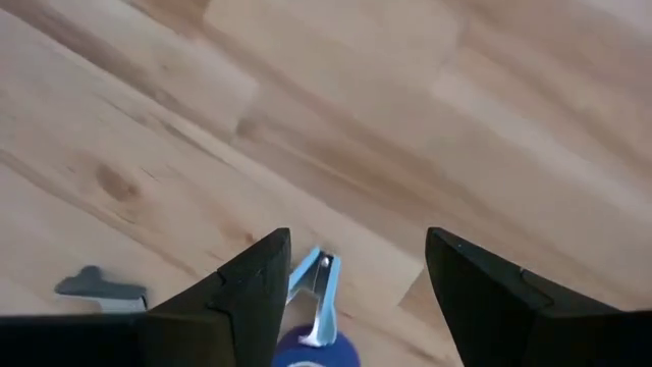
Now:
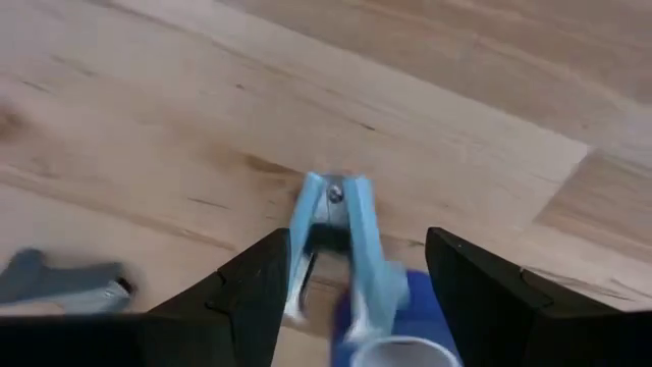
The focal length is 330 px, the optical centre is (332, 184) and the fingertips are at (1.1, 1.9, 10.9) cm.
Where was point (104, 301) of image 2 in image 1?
[128, 309]
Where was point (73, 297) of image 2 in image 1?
[110, 301]
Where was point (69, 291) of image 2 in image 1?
[109, 297]
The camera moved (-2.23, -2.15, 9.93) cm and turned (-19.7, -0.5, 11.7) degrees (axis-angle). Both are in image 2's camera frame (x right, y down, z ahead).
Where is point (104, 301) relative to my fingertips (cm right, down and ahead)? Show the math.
Same point in image 1: (128, 309)
Lens distortion: small
Corrected for the turn = (128, 309) rotated by (19.7, 0.5, -11.7) degrees = (164, 225)
Parallax in y = 225 - 301 = -76 px
Pixels from centre = 225 - 184 = 41 px
Depth = (focal length × move down - pixels from centre × move ahead) / parallax = (330 × (-2.15) - 41 × 9.93) / (-76) = (-709.5 - 407.13) / (-76) = -1116.63 / (-76) = 14.7 cm
Right of the camera ≈ -10.3 cm
Down from the camera ≈ 5.3 cm
From the fingertips = (right, down, depth) - fingertips = (-10.3, 5.3, 14.7) - (1.1, 1.9, 10.9) = (-11.4, 3.4, 3.8) cm
Between the fingers? no
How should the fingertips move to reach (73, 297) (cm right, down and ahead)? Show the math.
Same point in image 1: (110, 301)
Lens distortion: small
Corrected for the turn = (110, 301) rotated by (19.7, 0.5, -11.7) degrees = (146, 221)
Parallax in y = 221 - 297 = -76 px
Pixels from centre = 221 - 184 = 37 px
Depth = (focal length × move down - pixels from centre × move ahead) / parallax = (330 × (-2.15) - 37 × 9.93) / (-76) = (-709.5 - 367.41) / (-76) = -1076.91 / (-76) = 14.2 cm
Right of the camera ≈ -11.3 cm
Down from the camera ≈ 4.9 cm
From the fingertips = (right, down, depth) - fingertips = (-11.3, 4.9, 14.2) - (1.1, 1.9, 10.9) = (-12.4, 3.0, 3.3) cm
Between the fingers? no
